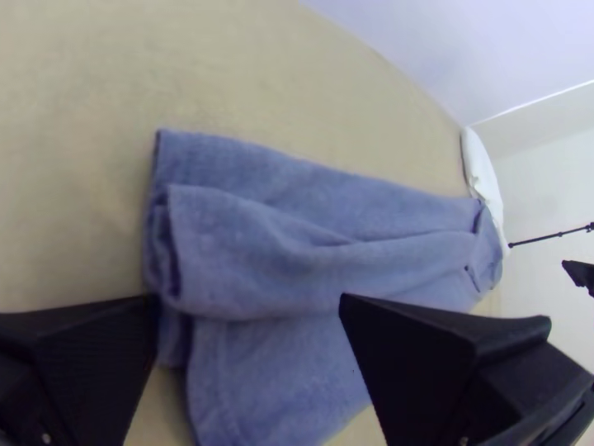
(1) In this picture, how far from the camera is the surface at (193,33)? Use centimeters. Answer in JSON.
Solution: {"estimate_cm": 12.8}
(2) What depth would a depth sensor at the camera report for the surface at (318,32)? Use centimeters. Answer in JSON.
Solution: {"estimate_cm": 21.9}
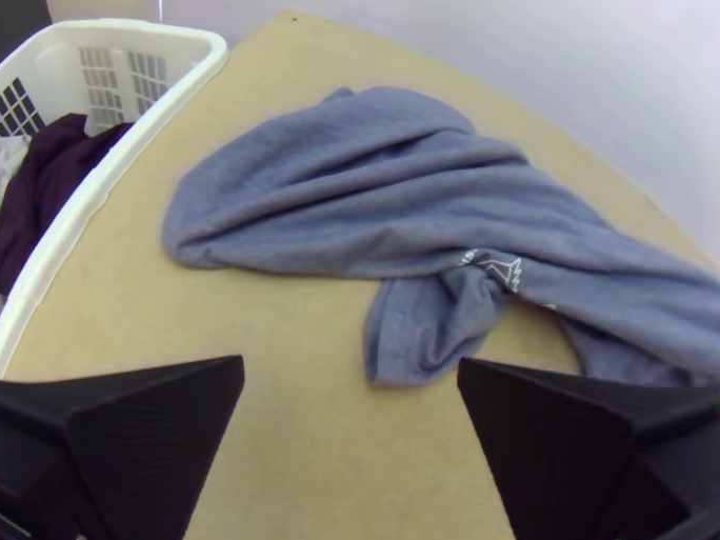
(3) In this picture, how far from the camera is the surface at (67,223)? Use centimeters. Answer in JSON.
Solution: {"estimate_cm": 20.1}
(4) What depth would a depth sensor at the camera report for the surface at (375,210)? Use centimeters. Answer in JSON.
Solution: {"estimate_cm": 24.6}
